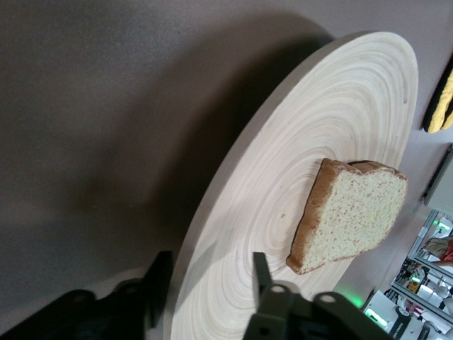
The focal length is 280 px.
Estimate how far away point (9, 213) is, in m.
0.103
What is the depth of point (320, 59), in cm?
12.5
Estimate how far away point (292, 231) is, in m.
0.259
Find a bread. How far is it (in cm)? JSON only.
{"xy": [354, 203], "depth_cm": 26.7}
